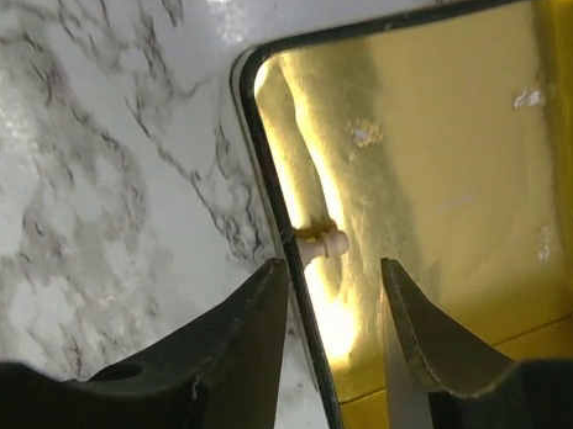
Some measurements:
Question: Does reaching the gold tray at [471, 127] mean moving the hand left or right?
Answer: right

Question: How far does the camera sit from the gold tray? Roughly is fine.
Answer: 238 mm

